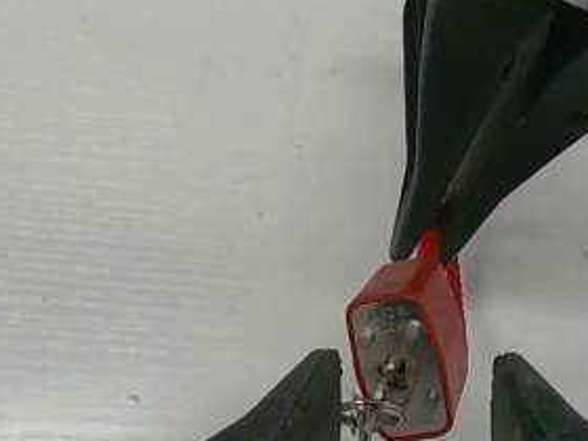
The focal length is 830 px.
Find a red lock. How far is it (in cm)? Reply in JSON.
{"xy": [404, 324], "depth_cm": 17.2}
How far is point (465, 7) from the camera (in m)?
0.153
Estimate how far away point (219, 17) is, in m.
0.319
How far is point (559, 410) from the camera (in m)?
0.113
